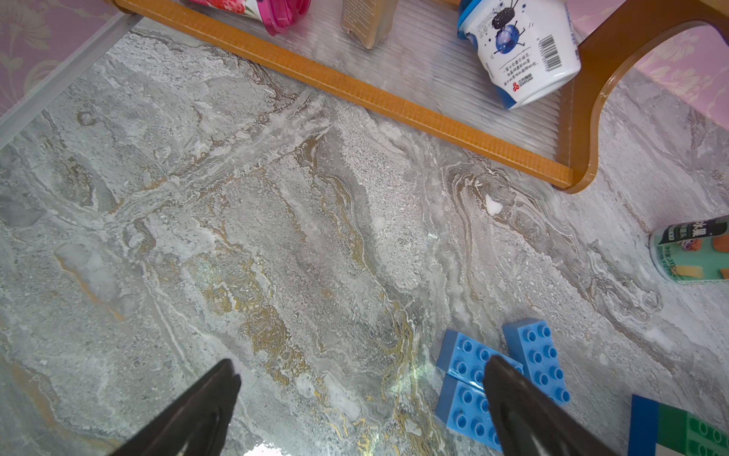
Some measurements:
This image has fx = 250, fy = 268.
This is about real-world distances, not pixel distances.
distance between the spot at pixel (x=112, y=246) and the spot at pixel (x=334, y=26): 280 mm
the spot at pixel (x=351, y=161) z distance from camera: 246 mm
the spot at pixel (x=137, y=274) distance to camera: 189 mm
